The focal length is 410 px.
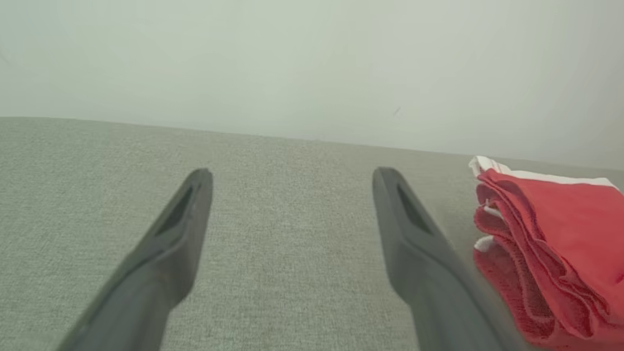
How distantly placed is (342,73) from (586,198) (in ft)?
1.266

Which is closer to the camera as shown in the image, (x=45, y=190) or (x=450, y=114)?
(x=45, y=190)

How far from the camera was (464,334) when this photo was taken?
0.226ft

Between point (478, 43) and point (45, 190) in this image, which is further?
point (478, 43)

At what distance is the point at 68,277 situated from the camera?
23.7 cm

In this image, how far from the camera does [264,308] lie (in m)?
0.242

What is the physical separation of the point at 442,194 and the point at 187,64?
1.323ft

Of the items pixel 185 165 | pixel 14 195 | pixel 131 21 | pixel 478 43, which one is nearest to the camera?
pixel 14 195

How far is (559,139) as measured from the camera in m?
0.722

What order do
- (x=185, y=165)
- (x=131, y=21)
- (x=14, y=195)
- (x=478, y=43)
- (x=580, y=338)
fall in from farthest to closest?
(x=478, y=43) > (x=131, y=21) > (x=185, y=165) > (x=14, y=195) > (x=580, y=338)

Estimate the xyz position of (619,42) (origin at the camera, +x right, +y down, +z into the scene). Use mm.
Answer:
(495, -215, 652)

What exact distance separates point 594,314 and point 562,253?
0.129 feet

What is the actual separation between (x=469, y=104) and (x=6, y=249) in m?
0.645

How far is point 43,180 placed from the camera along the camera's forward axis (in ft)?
1.040

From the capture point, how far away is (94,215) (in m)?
0.286

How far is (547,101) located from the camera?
68.3 cm

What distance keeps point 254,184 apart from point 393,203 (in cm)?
26.8

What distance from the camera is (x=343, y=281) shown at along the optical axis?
0.270 meters

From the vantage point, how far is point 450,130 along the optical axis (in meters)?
0.686

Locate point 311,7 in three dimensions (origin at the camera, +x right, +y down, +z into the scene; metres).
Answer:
(-0.001, -0.239, 0.566)

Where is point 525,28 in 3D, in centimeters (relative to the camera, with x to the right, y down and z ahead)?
(32.7, -22.6, 62.1)

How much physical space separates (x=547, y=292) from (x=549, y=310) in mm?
28

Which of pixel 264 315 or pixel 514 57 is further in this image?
pixel 514 57
